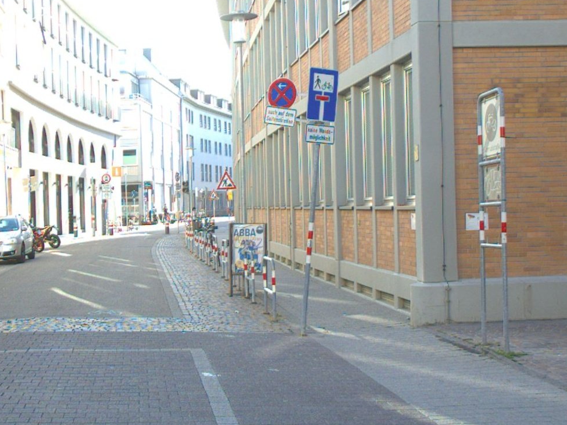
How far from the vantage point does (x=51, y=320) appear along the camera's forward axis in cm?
1288

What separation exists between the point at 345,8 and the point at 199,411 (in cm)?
1142

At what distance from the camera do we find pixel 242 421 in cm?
690

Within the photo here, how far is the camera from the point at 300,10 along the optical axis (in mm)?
21124

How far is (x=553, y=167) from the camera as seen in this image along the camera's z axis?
1246 centimetres

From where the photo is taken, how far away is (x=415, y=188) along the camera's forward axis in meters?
13.1

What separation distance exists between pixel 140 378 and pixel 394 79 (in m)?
6.76

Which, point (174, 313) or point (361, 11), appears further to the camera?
point (361, 11)

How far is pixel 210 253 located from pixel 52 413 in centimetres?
1826

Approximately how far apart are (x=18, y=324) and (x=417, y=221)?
553 centimetres

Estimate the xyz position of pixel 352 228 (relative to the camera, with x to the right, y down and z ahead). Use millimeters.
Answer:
(1214, 261, 16695)

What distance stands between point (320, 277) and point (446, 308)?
7.37m

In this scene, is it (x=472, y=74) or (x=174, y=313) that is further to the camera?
(x=174, y=313)

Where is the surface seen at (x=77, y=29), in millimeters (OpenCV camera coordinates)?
(-15435, -13037, 69291)

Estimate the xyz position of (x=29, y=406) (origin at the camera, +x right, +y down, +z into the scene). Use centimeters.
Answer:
(-198, 144, 717)

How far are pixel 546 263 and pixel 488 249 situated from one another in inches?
91.5

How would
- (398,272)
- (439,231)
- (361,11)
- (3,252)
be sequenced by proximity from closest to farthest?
1. (439,231)
2. (398,272)
3. (361,11)
4. (3,252)

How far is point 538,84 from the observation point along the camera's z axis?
12.6 meters

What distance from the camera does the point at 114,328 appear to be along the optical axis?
12.1 metres

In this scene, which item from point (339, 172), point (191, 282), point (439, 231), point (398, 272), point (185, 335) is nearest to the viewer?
point (185, 335)

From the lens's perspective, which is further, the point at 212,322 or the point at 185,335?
the point at 212,322

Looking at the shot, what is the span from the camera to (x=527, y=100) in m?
12.6

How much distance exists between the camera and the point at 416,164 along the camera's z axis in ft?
42.4
